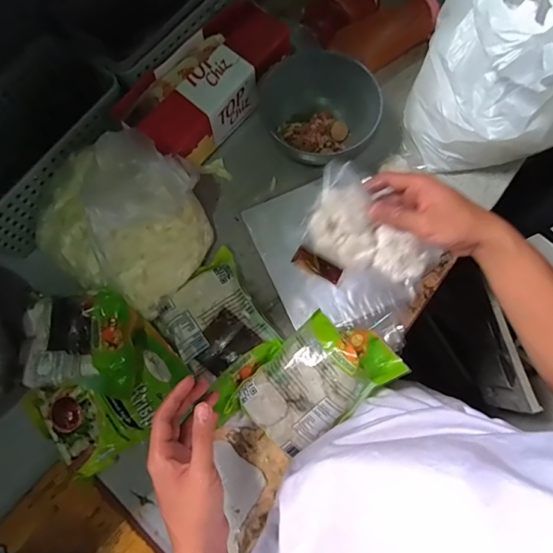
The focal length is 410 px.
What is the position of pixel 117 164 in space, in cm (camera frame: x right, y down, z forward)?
(-17.1, -12.0, 44.3)

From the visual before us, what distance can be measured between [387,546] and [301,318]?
29.7cm

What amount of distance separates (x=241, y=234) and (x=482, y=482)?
42.9 cm

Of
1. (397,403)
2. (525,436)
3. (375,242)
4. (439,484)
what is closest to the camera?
(439,484)

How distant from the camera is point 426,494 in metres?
0.271

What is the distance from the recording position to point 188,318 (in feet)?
1.711

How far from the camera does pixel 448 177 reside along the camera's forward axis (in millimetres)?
594

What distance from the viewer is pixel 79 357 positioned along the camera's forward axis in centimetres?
49.0

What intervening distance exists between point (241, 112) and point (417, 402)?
0.455 m

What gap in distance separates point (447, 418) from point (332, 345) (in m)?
0.139

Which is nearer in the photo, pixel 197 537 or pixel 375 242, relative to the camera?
pixel 197 537

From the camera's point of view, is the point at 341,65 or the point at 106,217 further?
the point at 341,65

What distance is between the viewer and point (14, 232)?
0.538m

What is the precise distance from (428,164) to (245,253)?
29.3 cm

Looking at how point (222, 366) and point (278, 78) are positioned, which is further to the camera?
point (278, 78)

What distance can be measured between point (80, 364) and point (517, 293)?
0.483 meters

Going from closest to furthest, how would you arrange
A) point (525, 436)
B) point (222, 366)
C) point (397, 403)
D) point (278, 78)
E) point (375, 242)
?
point (525, 436)
point (375, 242)
point (397, 403)
point (222, 366)
point (278, 78)

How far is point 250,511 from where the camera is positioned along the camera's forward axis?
0.495 meters

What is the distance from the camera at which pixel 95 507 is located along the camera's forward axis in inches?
19.13

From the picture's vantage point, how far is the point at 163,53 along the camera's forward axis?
0.548m

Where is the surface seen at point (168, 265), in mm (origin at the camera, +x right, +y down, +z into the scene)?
(-135, -14, 513)

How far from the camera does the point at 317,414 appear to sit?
18.54 inches

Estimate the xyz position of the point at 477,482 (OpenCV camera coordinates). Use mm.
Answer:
(120, 122, 245)
